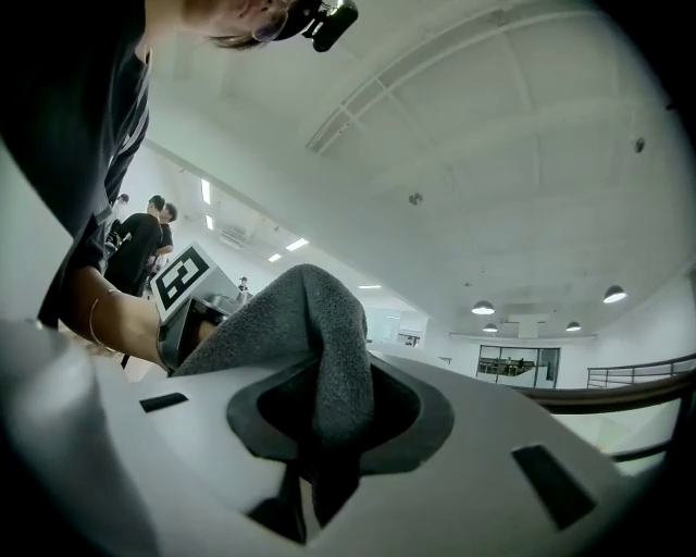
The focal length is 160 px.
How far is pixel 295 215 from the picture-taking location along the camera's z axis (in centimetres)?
218.3

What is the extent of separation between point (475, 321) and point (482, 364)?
6.580 ft

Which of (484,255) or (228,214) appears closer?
(484,255)

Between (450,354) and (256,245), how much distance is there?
9.408 meters

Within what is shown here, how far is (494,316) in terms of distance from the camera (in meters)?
4.611

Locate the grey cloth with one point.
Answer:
(318, 327)

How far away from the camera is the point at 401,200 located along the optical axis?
9.348 ft

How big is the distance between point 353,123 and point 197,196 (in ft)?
16.610

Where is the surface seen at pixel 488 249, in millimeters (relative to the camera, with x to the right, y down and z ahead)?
(3282, -528, 2991)

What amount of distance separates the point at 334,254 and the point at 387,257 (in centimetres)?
117.8

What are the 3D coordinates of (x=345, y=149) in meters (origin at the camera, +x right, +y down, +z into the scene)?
(0.027, -1.956, 2.248)

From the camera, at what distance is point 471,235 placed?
9.573ft

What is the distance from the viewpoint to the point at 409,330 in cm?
534.4

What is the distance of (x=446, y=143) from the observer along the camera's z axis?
171.2 centimetres

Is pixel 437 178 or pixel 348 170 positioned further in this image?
pixel 348 170

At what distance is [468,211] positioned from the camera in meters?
2.523

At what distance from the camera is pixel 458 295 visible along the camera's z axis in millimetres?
4798

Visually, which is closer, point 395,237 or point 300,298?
point 300,298
